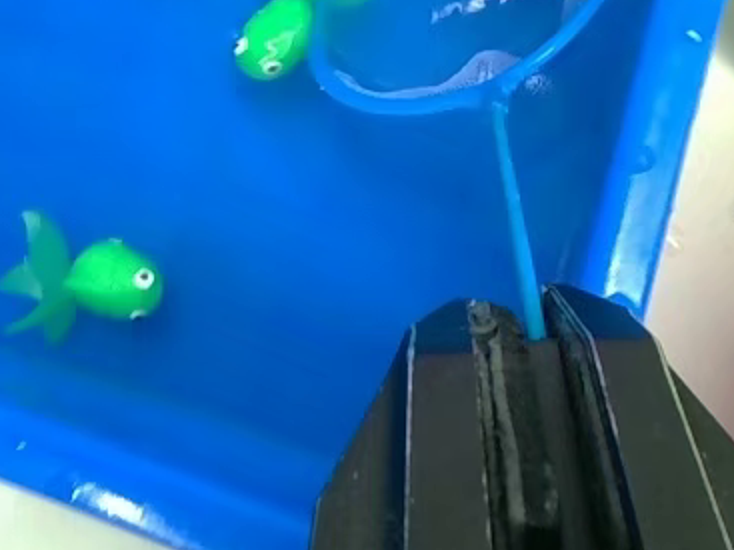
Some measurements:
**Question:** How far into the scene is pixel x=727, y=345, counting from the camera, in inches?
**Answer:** 6.7 inches.

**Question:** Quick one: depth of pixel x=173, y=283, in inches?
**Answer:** Around 7.2 inches.

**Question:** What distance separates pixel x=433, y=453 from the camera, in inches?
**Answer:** Around 2.5 inches.

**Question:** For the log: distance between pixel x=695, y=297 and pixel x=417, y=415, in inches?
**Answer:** Around 5.1 inches.

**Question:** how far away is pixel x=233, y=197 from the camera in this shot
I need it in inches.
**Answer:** The camera is 7.2 inches from pixel x=233, y=197.

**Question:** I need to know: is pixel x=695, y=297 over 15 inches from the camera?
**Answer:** No.

